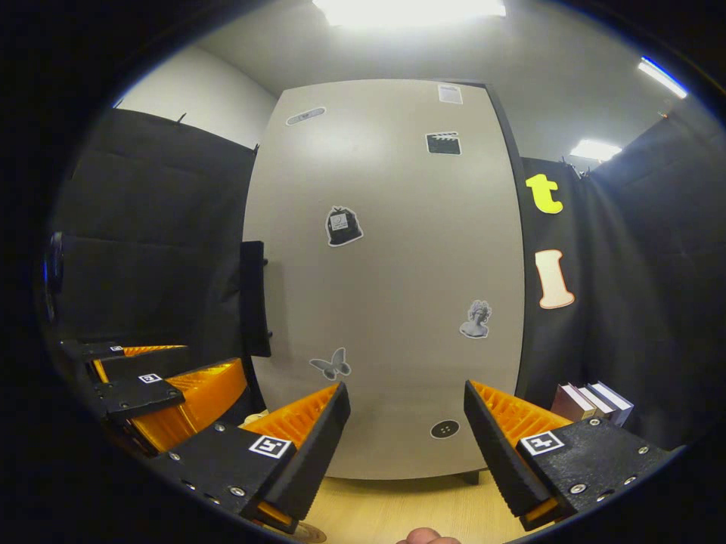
Input: From this vantage point, how far off is the point at (589,352)? (Unit: m)
Output: 0.614
Input: Of the point at (551,251) and the point at (306,449), which is a longer way from the camera?
Output: point at (551,251)
Input: For the point at (609,292) and the point at (556,428), which is farther from the camera?
Output: point at (609,292)
Input: which one closer to camera, the point at (554,429) or the point at (306,192)?
Output: point at (554,429)
Input: Estimate the true distance between the point at (556,428) and the point at (551,251). (Unit: m)
Output: 1.065
